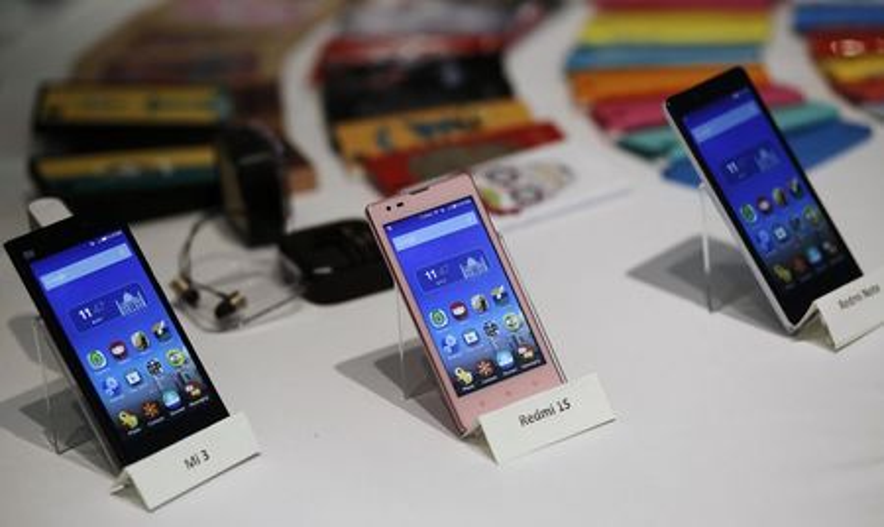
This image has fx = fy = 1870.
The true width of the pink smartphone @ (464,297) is 5.9 centimetres.
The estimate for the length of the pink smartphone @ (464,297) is 12.4 centimetres.
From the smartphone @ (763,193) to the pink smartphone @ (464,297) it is 19.1 centimetres.
